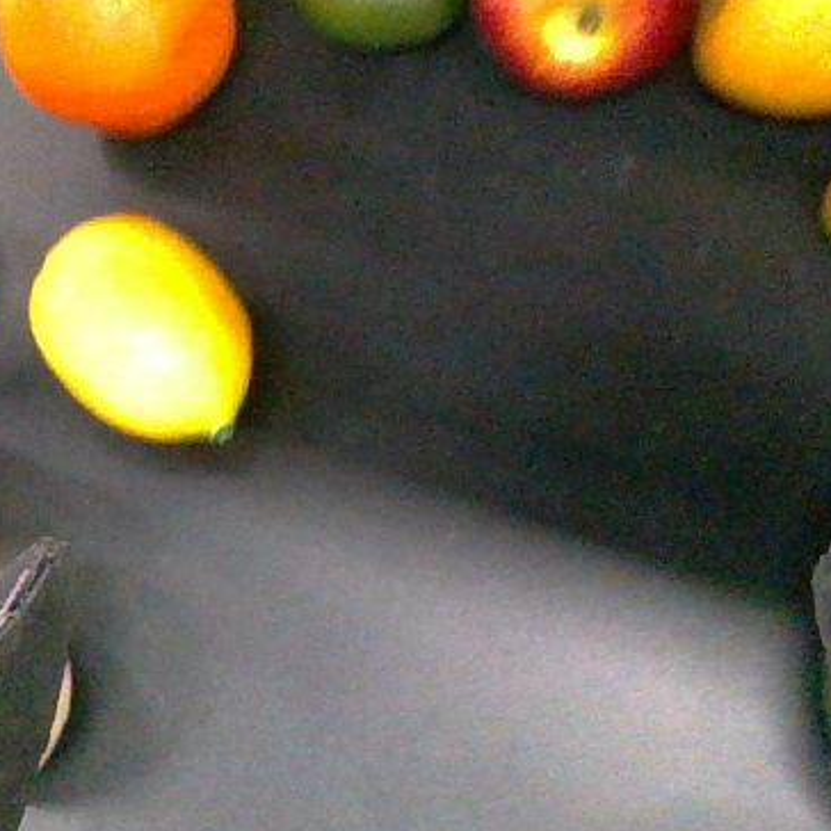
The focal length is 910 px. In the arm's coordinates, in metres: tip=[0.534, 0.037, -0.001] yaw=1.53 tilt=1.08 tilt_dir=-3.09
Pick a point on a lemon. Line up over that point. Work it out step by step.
Lemon: pixel (142, 327)
Where the gripper would land: (491, 791)
Gap right in the image ≈ -0.098 m
Gap up in the image ≈ 0.127 m
Image right, in the arm's axes = (cos(yaw), sin(yaw)) = (cos(1.53), sin(1.53)) = (0.041, 0.999)
Image up, in the arm's axes = (-sin(yaw), cos(yaw)) = (-0.999, 0.041)
Move = gap right × image right + gap up × image up = -0.098 × (0.041, 0.999) + 0.127 × (-0.999, 0.041) = (-0.131, -0.093) m
New position = tip + move = (0.534, 0.037) + (-0.131, -0.093) = (0.403, -0.056) m
Length of the move = √((-0.131)² + (-0.093)²) = 0.161 m
Lined up already (within 0.02 m)? 0.161 ≥ 0.02, so no
